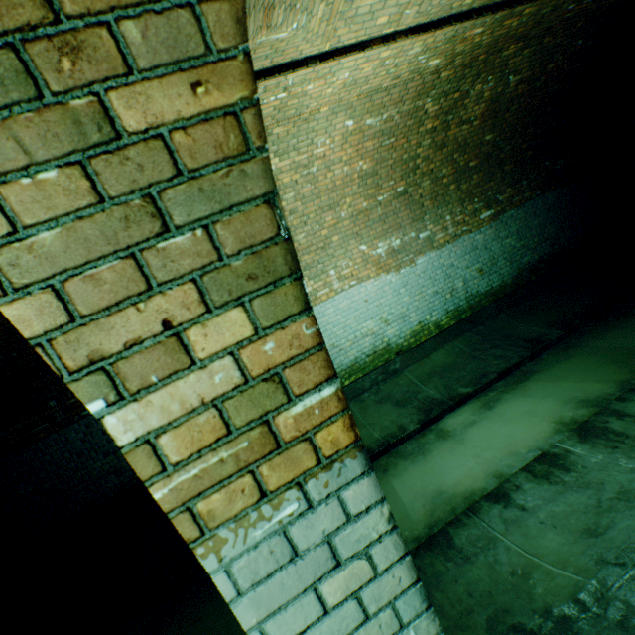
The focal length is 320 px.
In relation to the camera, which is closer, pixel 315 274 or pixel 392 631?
pixel 392 631

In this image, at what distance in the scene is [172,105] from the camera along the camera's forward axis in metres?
0.63

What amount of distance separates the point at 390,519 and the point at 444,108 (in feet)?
21.3

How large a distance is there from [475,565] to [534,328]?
193 inches

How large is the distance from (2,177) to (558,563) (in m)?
3.41

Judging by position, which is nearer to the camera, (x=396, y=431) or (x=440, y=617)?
(x=440, y=617)

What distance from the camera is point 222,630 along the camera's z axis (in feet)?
10.5

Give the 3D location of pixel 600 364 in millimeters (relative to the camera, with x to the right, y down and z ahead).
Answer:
(4039, 672, 4527)

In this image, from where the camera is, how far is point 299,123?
14.0ft

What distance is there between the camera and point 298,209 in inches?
213

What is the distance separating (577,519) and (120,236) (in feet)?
11.6

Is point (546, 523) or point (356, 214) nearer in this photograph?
point (546, 523)

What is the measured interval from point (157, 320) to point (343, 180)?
213 inches

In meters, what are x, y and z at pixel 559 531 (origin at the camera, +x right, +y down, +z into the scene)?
(1.89, 1.68, 2.49)

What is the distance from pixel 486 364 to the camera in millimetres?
5676

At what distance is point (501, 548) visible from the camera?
2607mm

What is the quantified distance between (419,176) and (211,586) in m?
7.19

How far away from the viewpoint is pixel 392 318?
6387 millimetres

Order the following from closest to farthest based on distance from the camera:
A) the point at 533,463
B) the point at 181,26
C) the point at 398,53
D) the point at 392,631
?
the point at 181,26
the point at 392,631
the point at 533,463
the point at 398,53

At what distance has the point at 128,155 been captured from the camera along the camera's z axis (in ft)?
2.04

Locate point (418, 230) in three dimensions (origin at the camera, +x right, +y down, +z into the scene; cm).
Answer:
(205, -177, 646)

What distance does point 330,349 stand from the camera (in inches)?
239

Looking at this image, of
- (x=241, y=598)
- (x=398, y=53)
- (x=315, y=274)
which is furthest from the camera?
(x=315, y=274)
